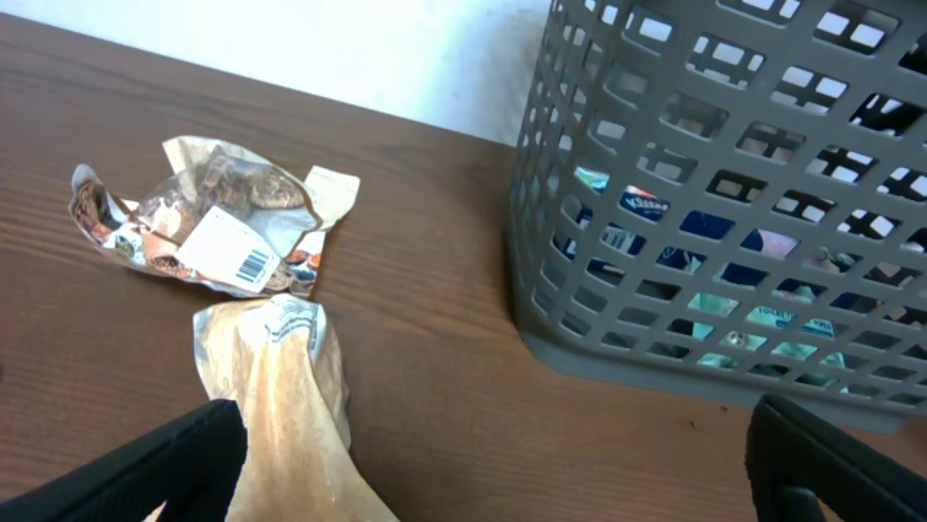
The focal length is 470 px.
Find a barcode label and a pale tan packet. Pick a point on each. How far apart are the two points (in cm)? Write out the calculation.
Barcode label: pixel (223, 251), depth: about 27.2 cm
Pale tan packet: pixel (265, 341), depth: about 21.8 cm
Gap across the image: about 6.4 cm
Depth gap = 27.2 - 21.8 = 5.4 cm
Straight-line distance = sqrt(gap across the image^2 + depth gap^2) = sqrt(6.4^2 + 5.4^2) = 8.4 cm
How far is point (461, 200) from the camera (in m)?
0.47
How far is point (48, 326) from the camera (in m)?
0.25
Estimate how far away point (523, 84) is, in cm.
56.8
